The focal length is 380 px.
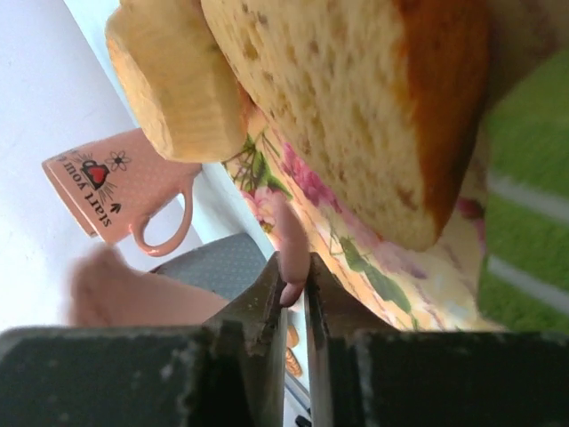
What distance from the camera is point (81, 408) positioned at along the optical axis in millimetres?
31

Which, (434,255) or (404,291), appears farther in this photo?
(404,291)

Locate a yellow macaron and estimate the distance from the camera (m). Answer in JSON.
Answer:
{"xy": [175, 80], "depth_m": 0.126}

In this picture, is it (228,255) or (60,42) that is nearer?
(228,255)

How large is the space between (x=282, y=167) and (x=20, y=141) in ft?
1.555

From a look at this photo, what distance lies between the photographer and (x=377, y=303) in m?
0.154

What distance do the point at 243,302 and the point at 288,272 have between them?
32 millimetres

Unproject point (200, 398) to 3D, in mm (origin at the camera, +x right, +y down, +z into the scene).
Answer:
(-8, 18, 36)

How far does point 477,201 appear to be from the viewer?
79 mm

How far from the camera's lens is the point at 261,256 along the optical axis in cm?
28.6

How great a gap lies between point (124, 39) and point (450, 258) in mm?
119

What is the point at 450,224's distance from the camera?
3.55 inches

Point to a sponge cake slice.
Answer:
[344,107]

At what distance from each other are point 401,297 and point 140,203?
19.4 cm

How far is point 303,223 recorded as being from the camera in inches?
6.93

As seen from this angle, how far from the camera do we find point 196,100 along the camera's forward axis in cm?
13.1

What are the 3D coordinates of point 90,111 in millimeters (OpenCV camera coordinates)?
(-260, -137, 520)

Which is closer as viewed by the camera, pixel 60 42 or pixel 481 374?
pixel 481 374

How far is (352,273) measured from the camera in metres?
0.160
